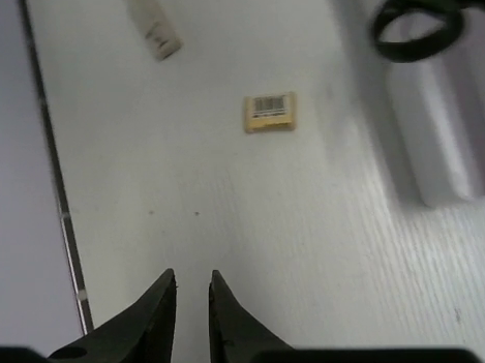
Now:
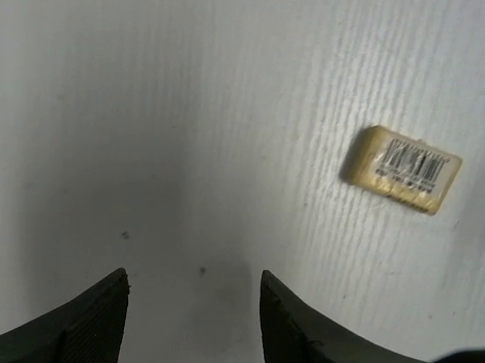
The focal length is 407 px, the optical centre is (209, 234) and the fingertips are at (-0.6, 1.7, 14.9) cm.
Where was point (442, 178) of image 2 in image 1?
[286, 104]
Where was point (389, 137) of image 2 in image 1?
[251, 99]
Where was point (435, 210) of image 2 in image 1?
[292, 122]
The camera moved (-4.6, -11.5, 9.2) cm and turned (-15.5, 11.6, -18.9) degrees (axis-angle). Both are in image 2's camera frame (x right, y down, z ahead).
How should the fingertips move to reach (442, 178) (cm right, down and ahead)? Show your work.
Match in image 1: (286, 104)
Lens distortion: small
With the camera's turn undone = (286, 104) rotated by (15.5, -11.6, 18.9) degrees = (269, -1)
Disparity in y = -1 - 178 = -179 px
Pixels from centre = -1 - 234 = -235 px
Depth = (focal length * move down - pixels from centre * move ahead) / disparity = (407 * (-11.5) - (-235) * 9.2) / (-179) = (-4680.5 - (-2162)) / (-179) = -2518.5 / (-179) = 14.1 cm
Right of the camera = (x - centre x) * depth / focal length = (442 - 209) * 14.1 / 407 = 8.1 cm
Down from the camera = (y - centre y) * depth / focal length = (178 - 234) * 14.1 / 407 = -1.9 cm
Offset = (right, down, depth) - fingertips = (8.1, -1.9, 14.1) - (-0.6, 1.7, 14.9) = (8.7, -3.6, -0.8) cm
If I closed now, would that point be between the fingertips? no
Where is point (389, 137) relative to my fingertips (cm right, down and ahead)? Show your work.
Match in image 1: (251, 99)
Lens distortion: small
With the camera's turn undone = (251, 99) rotated by (15.5, -11.6, 18.9) degrees = (236, -24)
Disparity in y = -24 - 137 = -161 px
Pixels from centre = -24 - 234 = -258 px
Depth = (focal length * move down - pixels from centre * move ahead) / disparity = (407 * (-11.5) - (-258) * 9.2) / (-161) = (-4680.5 - (-2373.6)) / (-161) = -2306.9 / (-161) = 14.3 cm
Right of the camera = (x - centre x) * depth / focal length = (389 - 209) * 14.3 / 407 = 6.3 cm
Down from the camera = (y - centre y) * depth / focal length = (137 - 234) * 14.3 / 407 = -3.4 cm
Offset = (right, down, depth) - fingertips = (6.3, -3.4, 14.3) - (-0.6, 1.7, 14.9) = (6.9, -5.1, -0.6) cm
If I closed now, would that point be between the fingertips? no
